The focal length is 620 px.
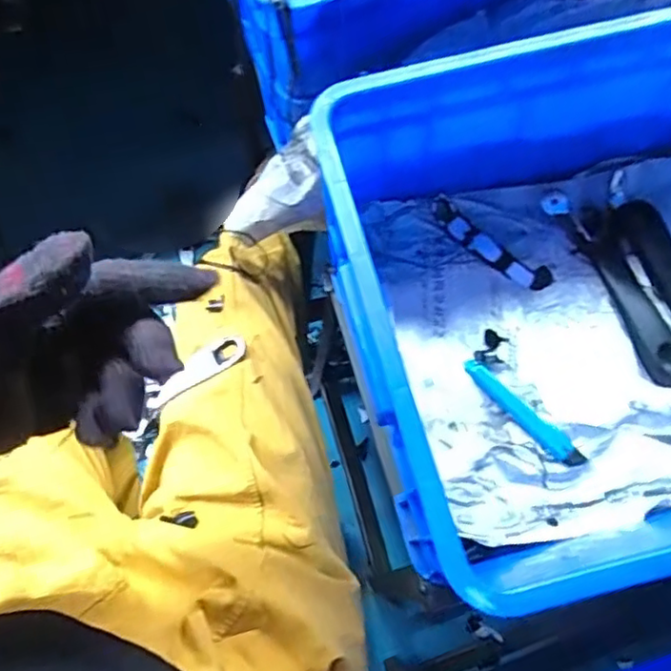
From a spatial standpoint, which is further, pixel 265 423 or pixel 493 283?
pixel 493 283

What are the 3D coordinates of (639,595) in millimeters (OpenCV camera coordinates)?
(426, 365, 869)

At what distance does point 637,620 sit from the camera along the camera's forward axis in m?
0.860

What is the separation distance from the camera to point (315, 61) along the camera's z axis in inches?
19.02

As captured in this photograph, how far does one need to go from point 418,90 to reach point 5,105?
834 millimetres

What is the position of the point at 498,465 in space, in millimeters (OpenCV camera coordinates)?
(137, 109, 520)

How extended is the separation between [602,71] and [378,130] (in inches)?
6.99

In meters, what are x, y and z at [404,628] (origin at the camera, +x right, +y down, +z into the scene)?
(0.113, 0.477, 1.008)

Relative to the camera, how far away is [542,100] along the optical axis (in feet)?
1.579

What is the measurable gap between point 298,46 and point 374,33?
6.0 centimetres

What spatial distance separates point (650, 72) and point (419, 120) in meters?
0.188

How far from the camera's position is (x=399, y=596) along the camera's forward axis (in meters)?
1.011

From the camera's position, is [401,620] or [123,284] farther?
[401,620]

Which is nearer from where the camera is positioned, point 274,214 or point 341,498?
point 274,214

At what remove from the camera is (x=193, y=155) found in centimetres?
129.0

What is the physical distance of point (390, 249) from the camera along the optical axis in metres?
0.576

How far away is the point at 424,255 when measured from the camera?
581 mm

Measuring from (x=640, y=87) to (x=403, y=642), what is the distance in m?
0.871

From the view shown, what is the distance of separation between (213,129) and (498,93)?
94.3cm

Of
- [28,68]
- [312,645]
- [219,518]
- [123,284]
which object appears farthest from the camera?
[28,68]

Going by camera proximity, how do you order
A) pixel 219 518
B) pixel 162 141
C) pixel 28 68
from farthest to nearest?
pixel 162 141
pixel 28 68
pixel 219 518

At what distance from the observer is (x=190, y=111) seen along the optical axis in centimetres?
123.3

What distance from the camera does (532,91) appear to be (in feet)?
1.548
